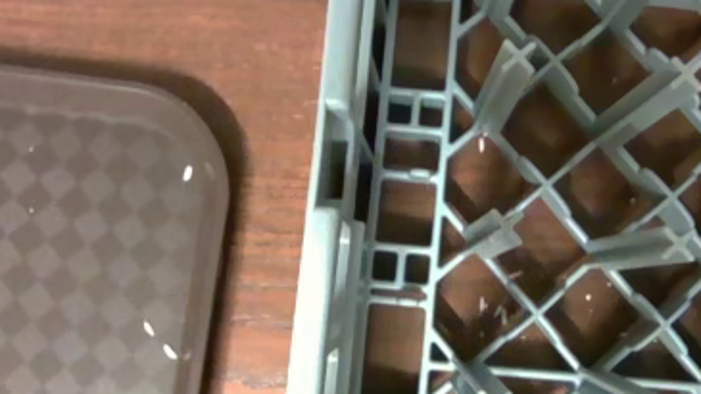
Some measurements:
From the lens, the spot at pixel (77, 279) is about 28cm away.
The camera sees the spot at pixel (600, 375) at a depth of 23cm.
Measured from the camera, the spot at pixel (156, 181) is 29cm away.
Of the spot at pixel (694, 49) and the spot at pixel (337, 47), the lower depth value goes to the spot at pixel (337, 47).
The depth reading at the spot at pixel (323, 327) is 17cm.
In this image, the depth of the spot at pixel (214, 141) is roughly 28cm.
